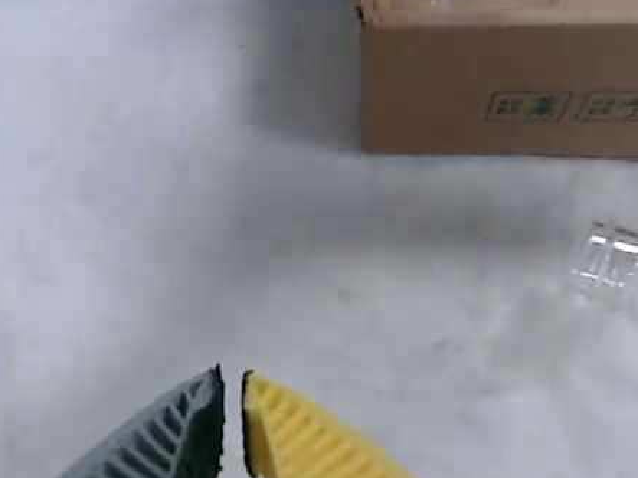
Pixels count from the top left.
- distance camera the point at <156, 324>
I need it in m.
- 0.179 m
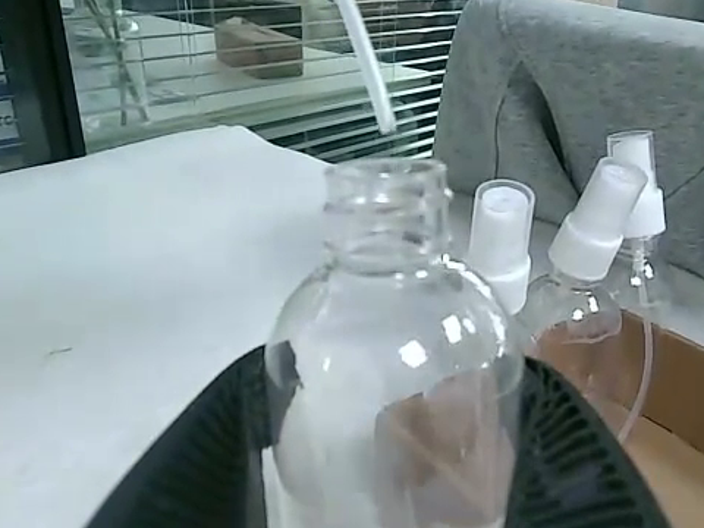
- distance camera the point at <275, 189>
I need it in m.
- 0.604 m
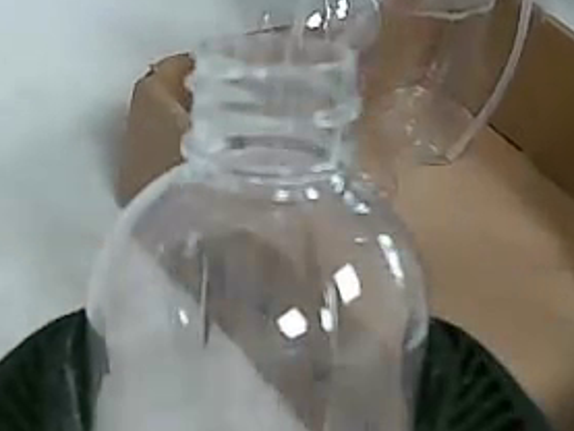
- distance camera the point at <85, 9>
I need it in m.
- 0.357 m
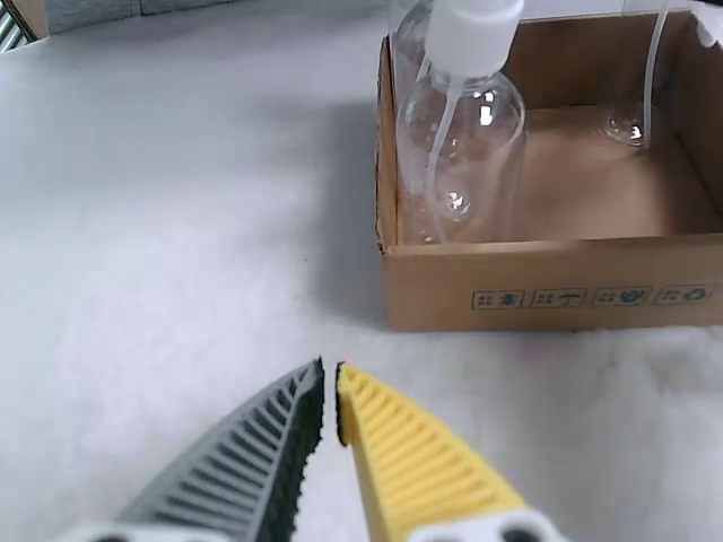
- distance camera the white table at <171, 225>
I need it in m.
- 0.311 m
